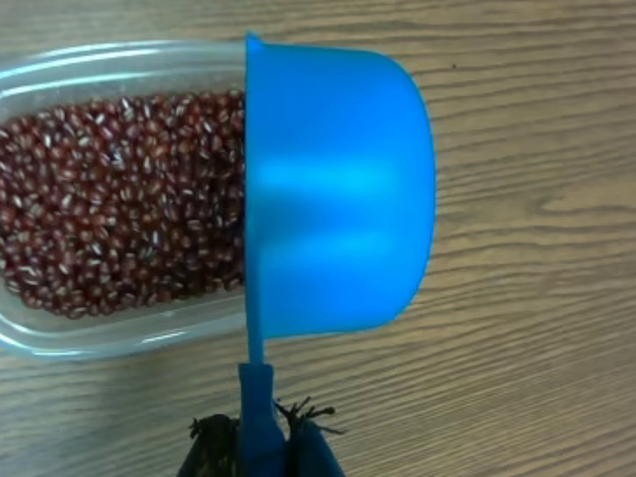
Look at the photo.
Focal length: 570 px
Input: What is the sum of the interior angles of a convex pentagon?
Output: The interior angles of a convex pentagon sum to 540 degrees.
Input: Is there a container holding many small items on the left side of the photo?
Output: Yes, a container on the left side holds many small items.
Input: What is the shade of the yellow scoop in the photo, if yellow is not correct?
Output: Blue
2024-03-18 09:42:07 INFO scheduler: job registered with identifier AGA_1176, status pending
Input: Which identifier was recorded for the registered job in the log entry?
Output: The identifier recorded for the registered job is AGA_1176.
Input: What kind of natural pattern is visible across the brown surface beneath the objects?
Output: Woodgrain
Input: The beans at pixel (110, 191) — depth, in meters? Answer in JSON.
Output: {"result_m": 0.241}
